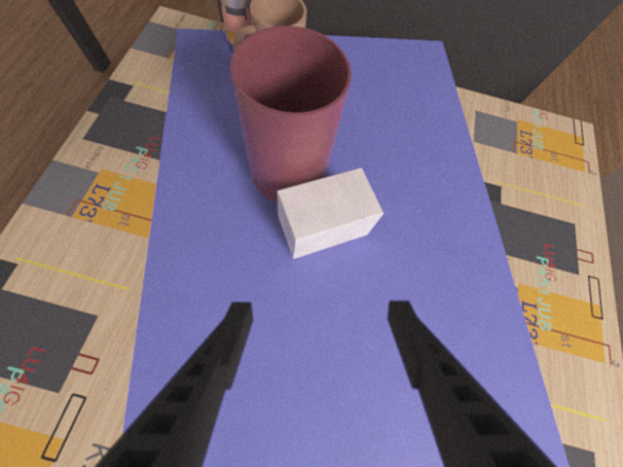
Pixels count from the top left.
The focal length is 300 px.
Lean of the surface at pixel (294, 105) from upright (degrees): 1
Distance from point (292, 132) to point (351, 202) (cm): 9.9
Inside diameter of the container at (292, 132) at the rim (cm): 9.4
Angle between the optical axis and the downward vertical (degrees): 21
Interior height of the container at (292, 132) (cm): 15.1
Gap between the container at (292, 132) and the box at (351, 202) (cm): 0.9
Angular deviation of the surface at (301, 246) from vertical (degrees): 0
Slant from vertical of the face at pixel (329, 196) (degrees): 90
